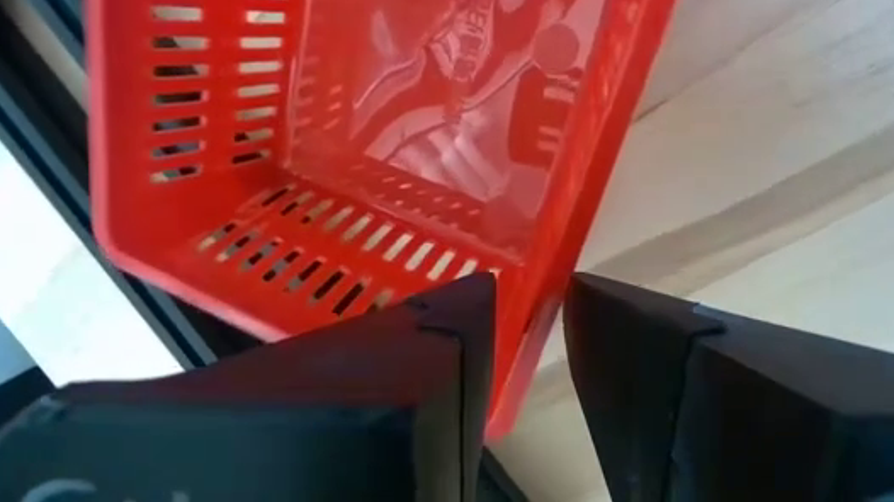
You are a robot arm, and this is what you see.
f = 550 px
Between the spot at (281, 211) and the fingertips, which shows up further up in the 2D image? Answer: the spot at (281, 211)
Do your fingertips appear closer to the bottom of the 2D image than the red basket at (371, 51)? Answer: yes
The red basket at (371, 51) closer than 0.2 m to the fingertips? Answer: yes
